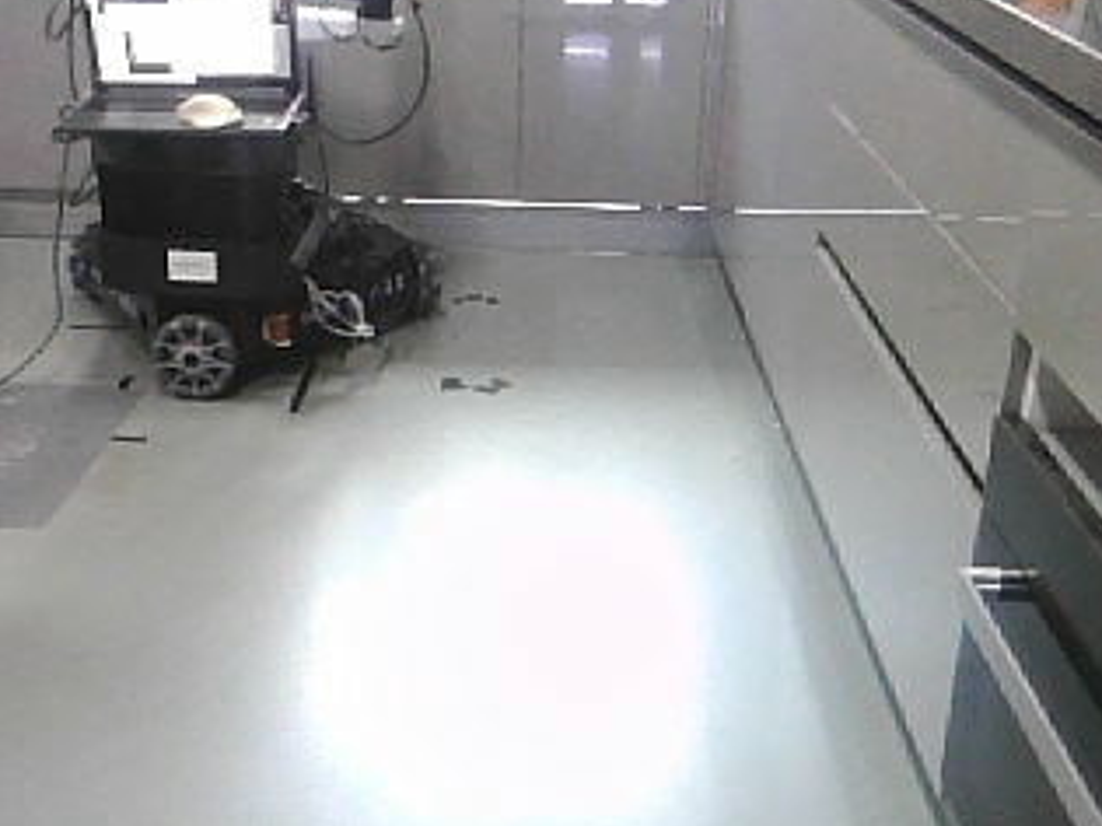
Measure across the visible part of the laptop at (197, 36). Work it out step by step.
True size ≈ 34.9 cm
Endpoints: (89, 36), (295, 36)
Apparent size = 295 − 89 = 206 px
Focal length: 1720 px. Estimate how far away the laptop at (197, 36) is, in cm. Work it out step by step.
Distance = focal length × true size ÷ apparent size = 1720 × 34.9 ÷ 206 = 291.4 cm
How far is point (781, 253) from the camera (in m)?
2.762
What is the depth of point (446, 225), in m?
3.909
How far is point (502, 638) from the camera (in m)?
2.193
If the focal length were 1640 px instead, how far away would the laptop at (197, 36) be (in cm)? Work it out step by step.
Distance = focal length × true size ÷ apparent size = 1640 × 34.9 ÷ 206 = 277.8 cm
